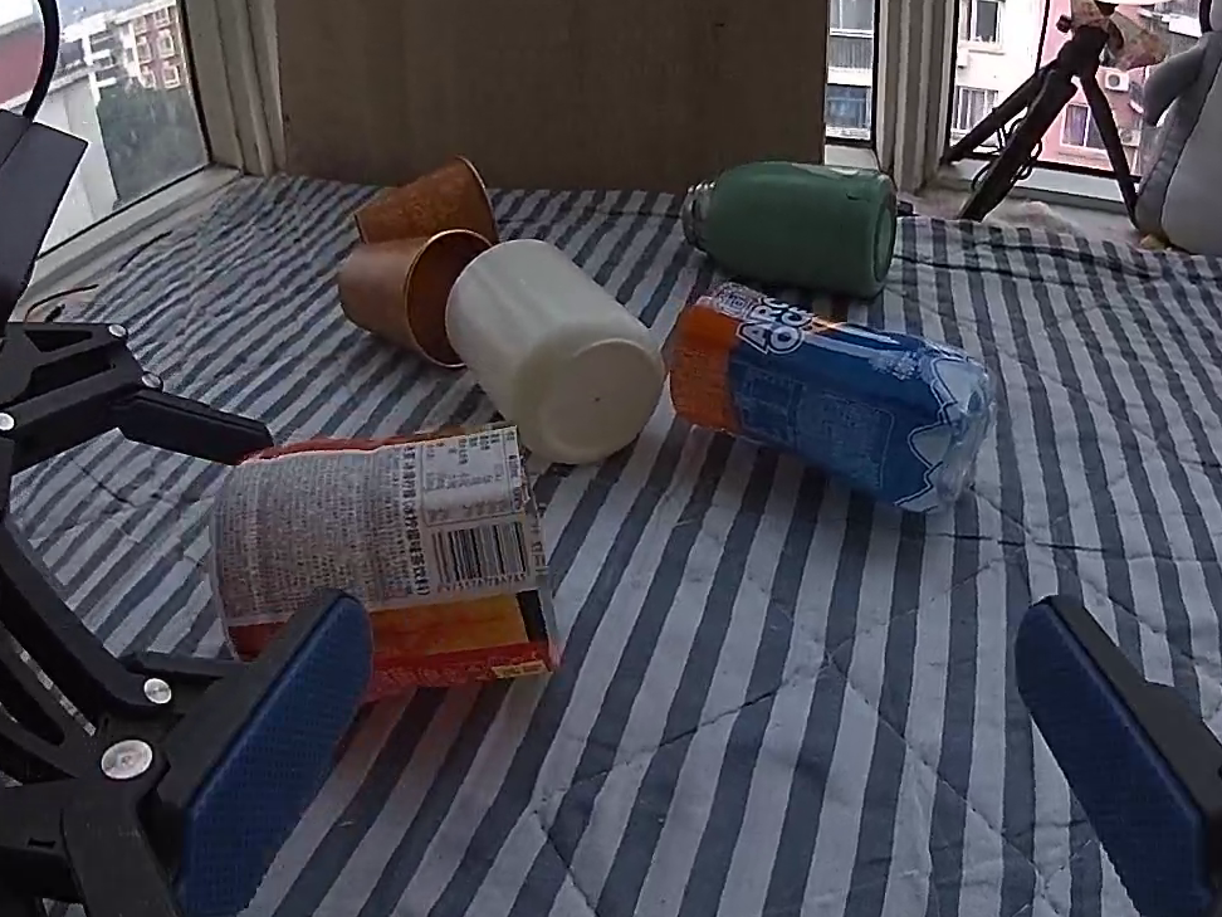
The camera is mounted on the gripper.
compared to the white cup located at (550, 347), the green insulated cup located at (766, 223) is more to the right in this shot.
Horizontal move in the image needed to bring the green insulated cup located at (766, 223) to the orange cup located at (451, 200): left.
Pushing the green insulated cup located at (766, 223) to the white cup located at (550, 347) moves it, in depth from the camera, closer
